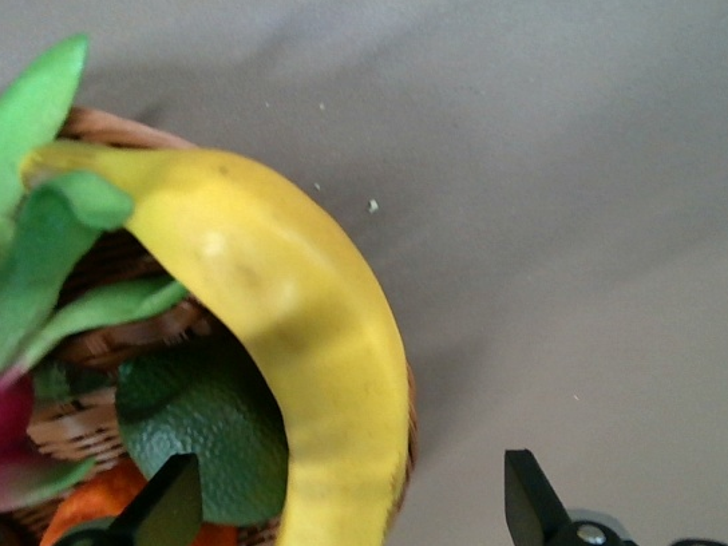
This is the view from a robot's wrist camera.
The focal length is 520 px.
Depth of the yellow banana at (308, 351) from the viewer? 121 millimetres
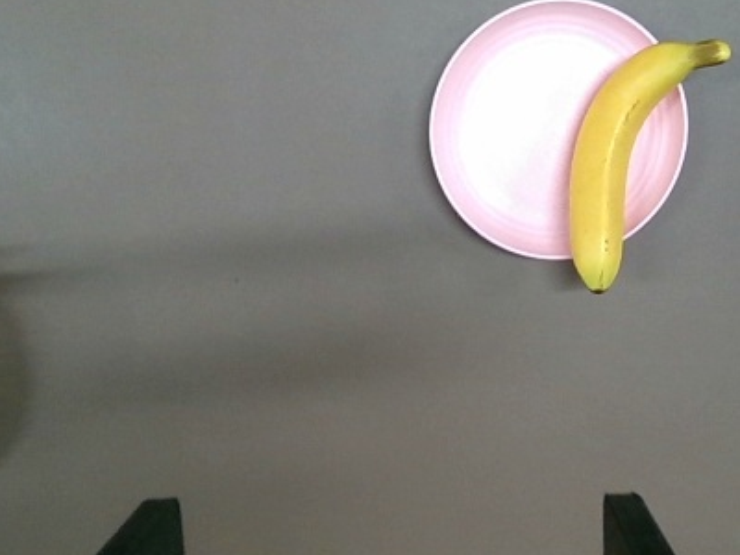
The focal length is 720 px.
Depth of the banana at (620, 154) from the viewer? 499 millimetres
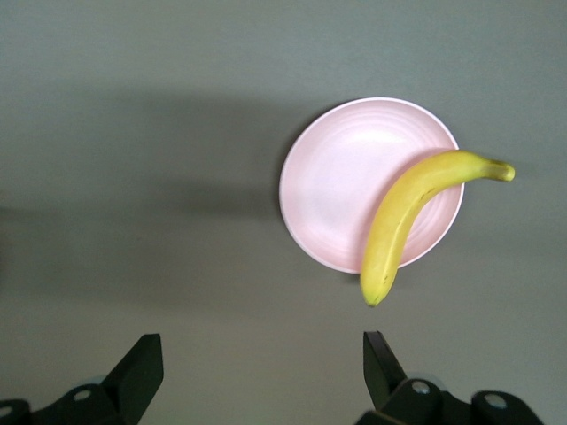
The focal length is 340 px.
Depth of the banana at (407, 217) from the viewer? 348 millimetres
